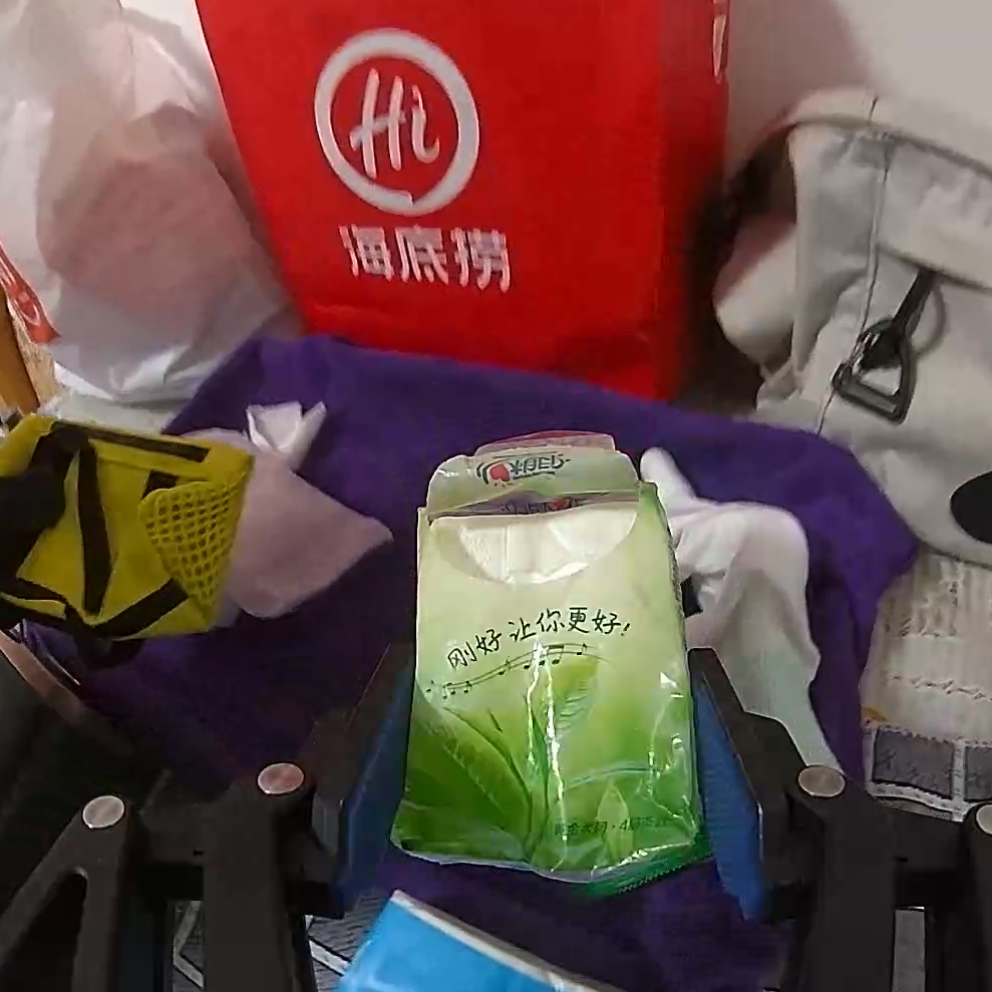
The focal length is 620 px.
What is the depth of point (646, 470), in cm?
26.0
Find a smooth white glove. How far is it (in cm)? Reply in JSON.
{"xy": [741, 552], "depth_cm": 18.8}
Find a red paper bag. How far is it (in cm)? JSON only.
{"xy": [468, 54], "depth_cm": 18.4}
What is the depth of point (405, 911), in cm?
12.3
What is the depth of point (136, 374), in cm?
32.2
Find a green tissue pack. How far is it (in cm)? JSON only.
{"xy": [552, 715], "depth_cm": 9.9}
